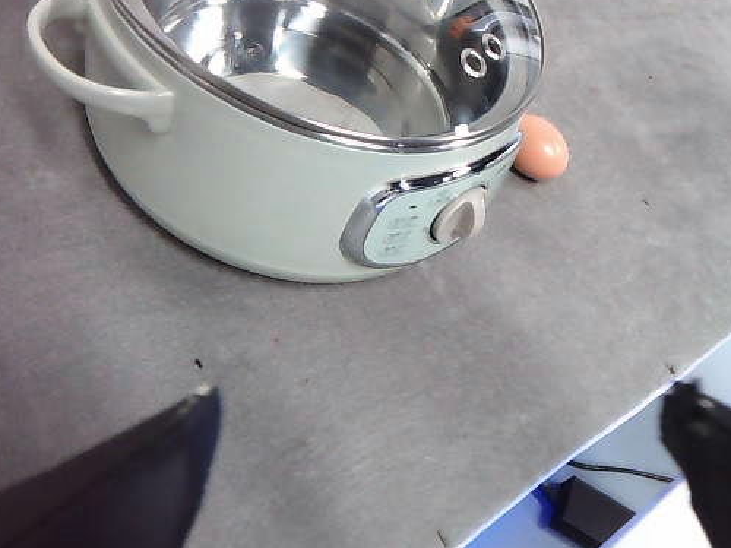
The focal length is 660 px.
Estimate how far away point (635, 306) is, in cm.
50.5
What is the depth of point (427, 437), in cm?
38.2
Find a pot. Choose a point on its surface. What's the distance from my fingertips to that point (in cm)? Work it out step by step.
Where the fingertips would meet: pixel (444, 406), depth ≈ 13.3 cm
Pot: pixel (246, 170), depth ≈ 30.3 cm
Forward = object depth - fingertip depth = 30.3 - 13.3 = 17.0 cm
Right of the fingertips ≈ -9.0 cm
Down from the fingertips ≈ -7.4 cm
Straight-line distance = √(forward² + right² + down²) = √(17.0² + (-9.0)² + (-7.4)²) = 20.6 cm
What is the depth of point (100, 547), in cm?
9.2
